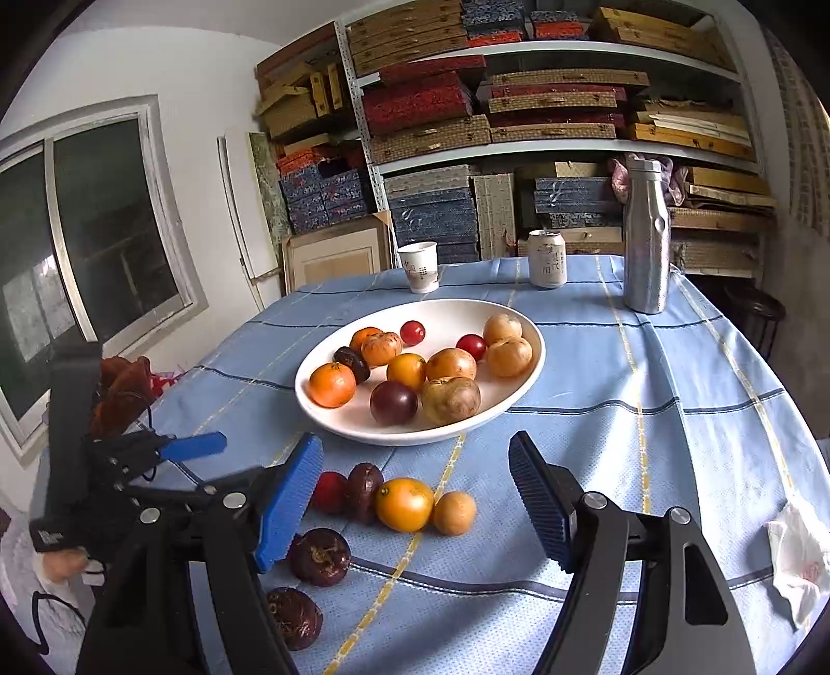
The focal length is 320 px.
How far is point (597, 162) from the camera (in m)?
1.062
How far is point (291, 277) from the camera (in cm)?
158.6
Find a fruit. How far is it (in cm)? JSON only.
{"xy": [404, 500], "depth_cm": 17.8}
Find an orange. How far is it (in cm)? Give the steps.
Pixel: (407, 368)
Edge pixels: (390, 361), (425, 377)
Size in the image = √((425 - 390)² + (377 - 361)²) = 38 px
Physical size ≈ 3.5 cm
Depth = focal length × physical size / size in the image = 320 × 3.5 / 38 = 29.5 cm
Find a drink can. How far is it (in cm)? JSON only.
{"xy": [545, 244], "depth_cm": 44.8}
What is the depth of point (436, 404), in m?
0.236
